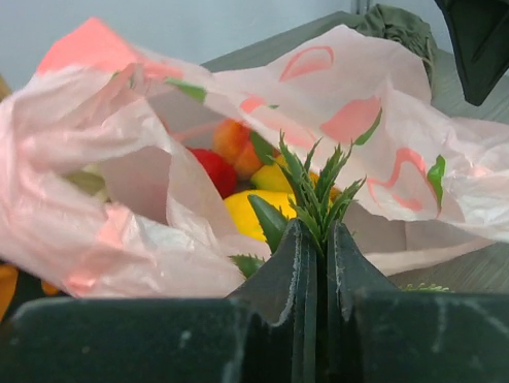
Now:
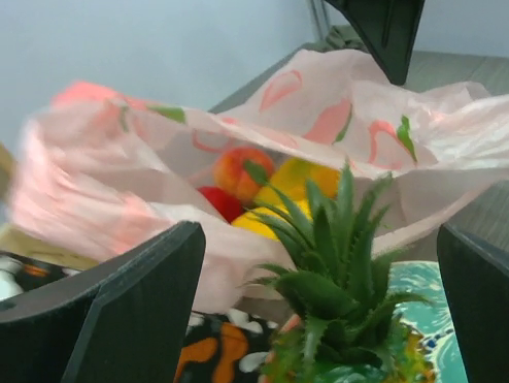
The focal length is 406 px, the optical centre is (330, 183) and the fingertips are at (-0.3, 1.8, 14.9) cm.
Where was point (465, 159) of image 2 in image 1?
[495, 228]
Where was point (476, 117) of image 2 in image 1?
out of view
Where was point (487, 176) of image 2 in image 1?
out of view
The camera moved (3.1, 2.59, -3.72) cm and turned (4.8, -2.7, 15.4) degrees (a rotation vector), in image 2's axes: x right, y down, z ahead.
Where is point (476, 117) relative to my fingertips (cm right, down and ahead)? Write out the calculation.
In image 1: out of view, so can't triangulate
Depth by eye ≈ 27.7 cm
Right of the camera = (x - centre x) × depth / focal length = (476 - 330) × 27.7 / 406 = 10.0 cm
Down from the camera = (y - centre y) × depth / focal length = (117 - 183) × 27.7 / 406 = -4.5 cm
Offset = (right, down, depth) - fingertips = (10.0, -4.5, 27.7) - (-0.3, 1.8, 14.9) = (10.3, -6.3, 12.8) cm
Would the fingertips close on that exact spot? no
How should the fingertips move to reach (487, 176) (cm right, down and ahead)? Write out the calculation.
In image 1: out of view, so can't triangulate
Depth by eye ≈ 27.9 cm
Right of the camera = (x - centre x) × depth / focal length = (487 - 330) × 27.9 / 406 = 10.8 cm
Down from the camera = (y - centre y) × depth / focal length = (176 - 183) × 27.9 / 406 = -0.5 cm
Offset = (right, down, depth) - fingertips = (10.8, -0.5, 27.9) - (-0.3, 1.8, 14.9) = (11.1, -2.3, 13.0) cm
Would the fingertips close on that exact spot? no
